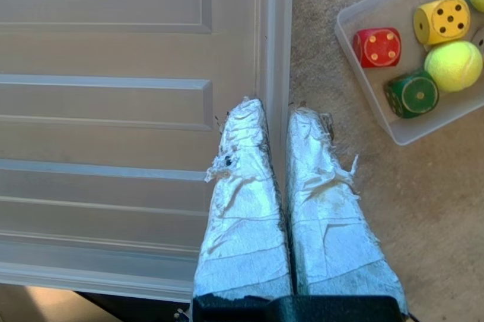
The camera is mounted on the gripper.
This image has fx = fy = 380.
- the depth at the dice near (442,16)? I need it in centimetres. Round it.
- That's 45 centimetres.
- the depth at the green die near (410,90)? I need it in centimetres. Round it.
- That's 47 centimetres.
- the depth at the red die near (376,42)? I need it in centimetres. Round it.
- That's 46 centimetres.
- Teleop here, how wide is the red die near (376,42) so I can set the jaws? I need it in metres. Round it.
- Something like 0.05 metres.
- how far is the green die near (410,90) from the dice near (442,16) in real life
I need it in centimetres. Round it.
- My estimate is 9 centimetres.
